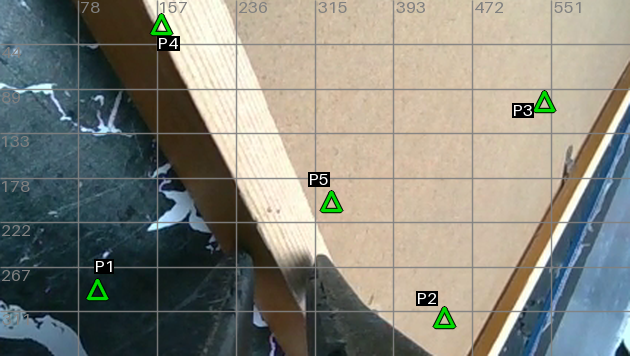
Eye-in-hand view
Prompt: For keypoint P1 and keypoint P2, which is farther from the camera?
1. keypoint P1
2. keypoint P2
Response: 2

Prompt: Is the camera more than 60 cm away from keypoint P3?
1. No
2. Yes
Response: 1

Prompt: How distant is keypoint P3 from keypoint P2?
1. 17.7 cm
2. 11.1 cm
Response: 2

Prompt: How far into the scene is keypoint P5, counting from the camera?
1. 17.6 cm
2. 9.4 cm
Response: 1

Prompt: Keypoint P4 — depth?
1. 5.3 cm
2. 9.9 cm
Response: 2

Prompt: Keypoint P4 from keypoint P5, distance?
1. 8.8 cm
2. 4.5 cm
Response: 1

